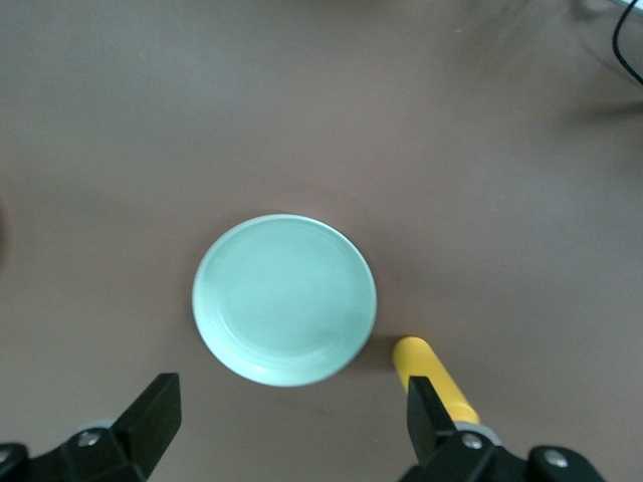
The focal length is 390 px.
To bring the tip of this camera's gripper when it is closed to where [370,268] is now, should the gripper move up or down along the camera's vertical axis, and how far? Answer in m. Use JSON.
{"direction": "up", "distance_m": 0.029}

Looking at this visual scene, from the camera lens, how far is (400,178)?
42.9 cm

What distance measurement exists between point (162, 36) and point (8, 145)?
199mm

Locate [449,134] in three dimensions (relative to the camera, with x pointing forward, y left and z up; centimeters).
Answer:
(42.0, -13.6, 11.8)

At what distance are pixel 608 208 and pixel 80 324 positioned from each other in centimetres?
63.0

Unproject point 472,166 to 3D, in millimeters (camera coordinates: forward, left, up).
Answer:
(429, -165, 85)

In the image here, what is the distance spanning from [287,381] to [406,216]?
23.6 cm

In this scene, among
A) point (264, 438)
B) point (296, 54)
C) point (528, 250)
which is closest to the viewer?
point (296, 54)

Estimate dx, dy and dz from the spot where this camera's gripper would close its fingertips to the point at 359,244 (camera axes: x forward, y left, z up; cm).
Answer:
(28.0, -5.1, 5.7)

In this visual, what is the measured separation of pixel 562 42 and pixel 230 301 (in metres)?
0.46

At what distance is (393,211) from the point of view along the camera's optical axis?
17.20 inches

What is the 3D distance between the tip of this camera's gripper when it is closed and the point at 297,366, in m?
0.31

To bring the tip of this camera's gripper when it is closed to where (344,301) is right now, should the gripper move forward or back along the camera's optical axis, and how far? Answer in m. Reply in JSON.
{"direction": "forward", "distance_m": 0.289}

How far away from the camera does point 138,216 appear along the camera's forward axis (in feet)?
1.40

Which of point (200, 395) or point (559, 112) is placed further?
point (200, 395)

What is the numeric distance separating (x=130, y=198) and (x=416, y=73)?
334 mm

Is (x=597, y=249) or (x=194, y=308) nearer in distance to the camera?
(x=194, y=308)

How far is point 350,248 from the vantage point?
42.6cm

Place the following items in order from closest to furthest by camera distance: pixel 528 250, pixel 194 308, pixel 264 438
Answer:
1. pixel 194 308
2. pixel 528 250
3. pixel 264 438

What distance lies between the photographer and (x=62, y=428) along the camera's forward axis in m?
0.48

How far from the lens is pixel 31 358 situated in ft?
1.50

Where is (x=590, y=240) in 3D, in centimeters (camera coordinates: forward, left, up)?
(45.5, -31.5, 0.2)

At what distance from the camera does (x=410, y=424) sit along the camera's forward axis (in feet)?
0.47

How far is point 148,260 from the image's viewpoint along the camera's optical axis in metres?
0.44

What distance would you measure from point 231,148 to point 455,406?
334mm

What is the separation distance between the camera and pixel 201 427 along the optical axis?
48.9 centimetres
